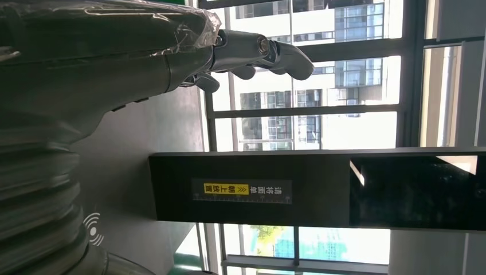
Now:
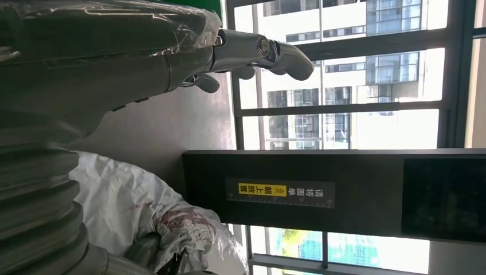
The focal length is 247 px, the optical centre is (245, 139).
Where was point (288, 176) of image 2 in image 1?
[250, 175]
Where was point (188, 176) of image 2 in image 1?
[155, 178]
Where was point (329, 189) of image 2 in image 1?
[287, 186]
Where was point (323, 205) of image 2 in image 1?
[282, 201]
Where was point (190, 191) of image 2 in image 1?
[157, 192]
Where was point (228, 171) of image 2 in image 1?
[194, 171]
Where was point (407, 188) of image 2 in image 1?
[353, 184]
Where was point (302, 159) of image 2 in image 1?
[264, 159]
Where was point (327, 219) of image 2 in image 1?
[286, 214]
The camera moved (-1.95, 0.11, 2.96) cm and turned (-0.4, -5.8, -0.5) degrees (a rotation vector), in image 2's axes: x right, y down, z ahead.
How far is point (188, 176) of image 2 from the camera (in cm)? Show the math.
Same point in image 1: (155, 178)
Lens distortion: small
Corrected for the turn = (155, 178) rotated by (0.4, 5.8, 0.5) degrees = (182, 174)
Parallax in x = 182 - 188 = -6 px, too small to triangulate
Depth by eye ≈ 48.4 cm
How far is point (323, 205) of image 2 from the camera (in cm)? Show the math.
Same point in image 1: (282, 201)
Lens distortion: small
Corrected for the turn = (282, 201) rotated by (0.4, 5.8, 0.5) degrees = (307, 201)
Parallax in x = 307 - 323 = -16 px
Pixels from centre = 307 - 245 = 62 px
Depth = (focal length * move right - pixels from centre * move ahead) / parallax = (247 * (-1.95) - 62 * 2.96) / (-16) = (-481.65 - 183.52) / (-16) = -665.17 / (-16) = 41.6 cm
